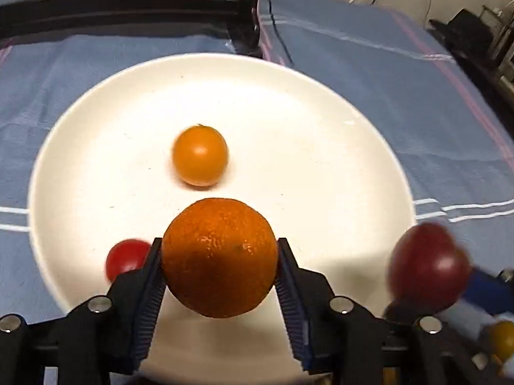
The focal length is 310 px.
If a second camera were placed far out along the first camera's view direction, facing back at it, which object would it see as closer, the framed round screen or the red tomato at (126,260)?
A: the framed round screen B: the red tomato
A
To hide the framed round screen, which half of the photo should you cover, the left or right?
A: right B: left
B
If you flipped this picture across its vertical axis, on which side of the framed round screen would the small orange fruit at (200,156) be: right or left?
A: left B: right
A
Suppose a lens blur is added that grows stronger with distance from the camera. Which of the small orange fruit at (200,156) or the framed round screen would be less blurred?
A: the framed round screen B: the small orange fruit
B
